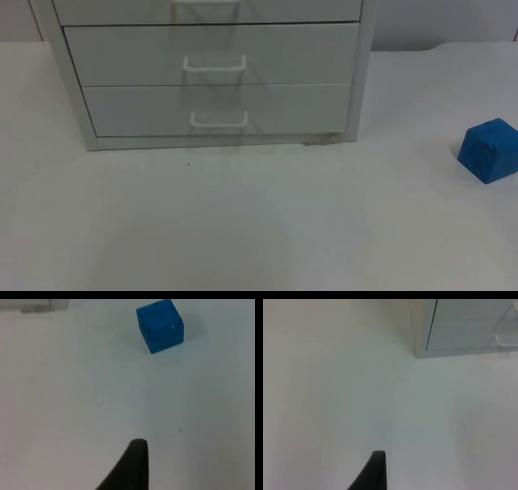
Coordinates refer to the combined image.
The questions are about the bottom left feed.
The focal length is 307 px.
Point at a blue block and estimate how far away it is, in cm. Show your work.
Location: (159, 324)
Opposite edges: (152, 303), (169, 347)
Apparent size = √((169 - 152)² + (347 - 303)²) = 47 px
True size ≈ 6.5 cm
Depth = focal length × true size / apparent size = 307 × 6.5 / 47 = 42.5 cm
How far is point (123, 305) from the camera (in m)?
0.48
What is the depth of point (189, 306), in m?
0.47
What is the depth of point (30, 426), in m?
0.39
